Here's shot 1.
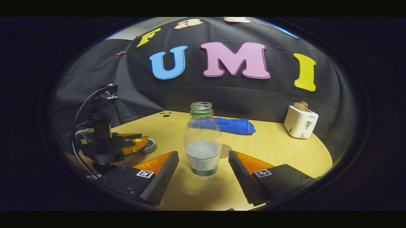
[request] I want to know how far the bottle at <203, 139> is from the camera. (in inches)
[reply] 5.9 in
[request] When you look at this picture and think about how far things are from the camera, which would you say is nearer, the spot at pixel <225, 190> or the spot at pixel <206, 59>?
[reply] the spot at pixel <225, 190>
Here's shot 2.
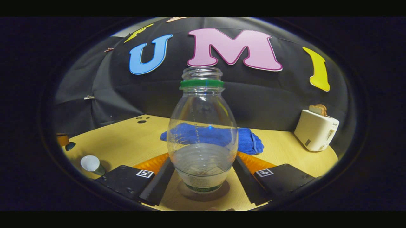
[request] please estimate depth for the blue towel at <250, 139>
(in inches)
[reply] 11.6 in
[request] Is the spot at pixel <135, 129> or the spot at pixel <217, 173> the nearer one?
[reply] the spot at pixel <217, 173>
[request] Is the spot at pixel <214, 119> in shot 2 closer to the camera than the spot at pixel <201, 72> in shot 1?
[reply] yes
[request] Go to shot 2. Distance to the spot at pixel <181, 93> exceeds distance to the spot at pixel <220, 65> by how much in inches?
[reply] 4.7 in
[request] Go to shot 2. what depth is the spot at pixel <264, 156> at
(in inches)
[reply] 8.7 in
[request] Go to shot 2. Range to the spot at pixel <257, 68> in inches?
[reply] 10.8 in
